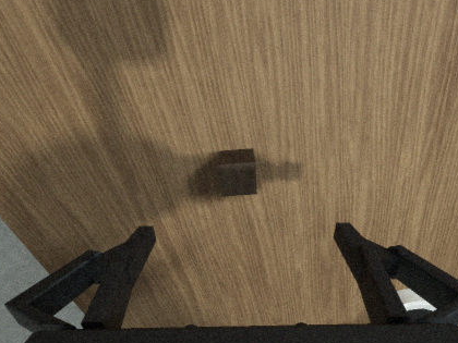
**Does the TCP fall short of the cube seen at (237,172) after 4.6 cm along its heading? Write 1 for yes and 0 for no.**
1

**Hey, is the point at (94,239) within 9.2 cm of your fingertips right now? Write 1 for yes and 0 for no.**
0

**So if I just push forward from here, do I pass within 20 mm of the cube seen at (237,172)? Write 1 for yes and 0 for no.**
1

